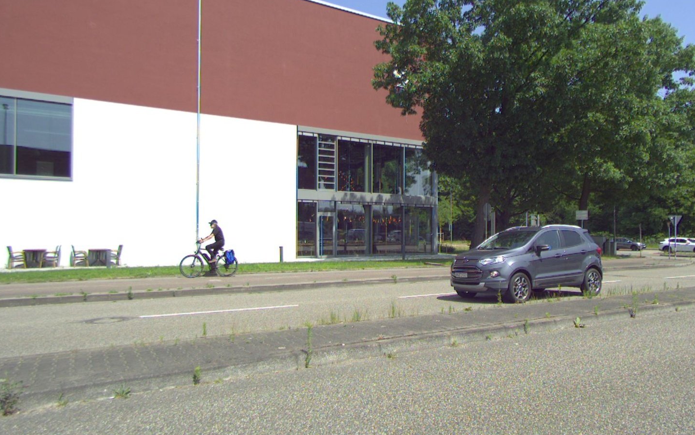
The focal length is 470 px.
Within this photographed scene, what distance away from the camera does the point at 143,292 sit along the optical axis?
1214cm

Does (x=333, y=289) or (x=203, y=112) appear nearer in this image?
(x=333, y=289)

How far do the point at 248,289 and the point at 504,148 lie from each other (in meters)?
14.3

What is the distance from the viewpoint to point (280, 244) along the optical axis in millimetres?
26177

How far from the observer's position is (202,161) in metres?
24.2

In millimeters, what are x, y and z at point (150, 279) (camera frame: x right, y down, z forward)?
(-5515, 1674, 13431)

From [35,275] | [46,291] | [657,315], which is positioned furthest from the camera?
[35,275]

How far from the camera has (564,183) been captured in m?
42.4

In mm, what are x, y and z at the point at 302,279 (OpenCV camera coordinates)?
(-1355, 1808, 14442)

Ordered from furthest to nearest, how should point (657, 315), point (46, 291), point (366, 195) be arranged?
1. point (366, 195)
2. point (46, 291)
3. point (657, 315)

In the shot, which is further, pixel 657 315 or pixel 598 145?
pixel 598 145

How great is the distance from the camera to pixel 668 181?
117 ft

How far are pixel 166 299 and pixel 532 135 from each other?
17193 millimetres

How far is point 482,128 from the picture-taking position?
2167 centimetres

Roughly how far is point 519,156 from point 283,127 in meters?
12.5

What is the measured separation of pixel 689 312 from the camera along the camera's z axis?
7758mm

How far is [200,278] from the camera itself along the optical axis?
548 inches

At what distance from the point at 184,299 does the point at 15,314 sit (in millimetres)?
3110

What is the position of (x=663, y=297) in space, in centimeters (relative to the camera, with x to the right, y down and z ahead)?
(585, 141, 857)

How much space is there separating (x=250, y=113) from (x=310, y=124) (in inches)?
134

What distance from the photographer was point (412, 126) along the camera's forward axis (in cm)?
3075

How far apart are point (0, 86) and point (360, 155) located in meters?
20.5

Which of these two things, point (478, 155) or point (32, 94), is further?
point (478, 155)
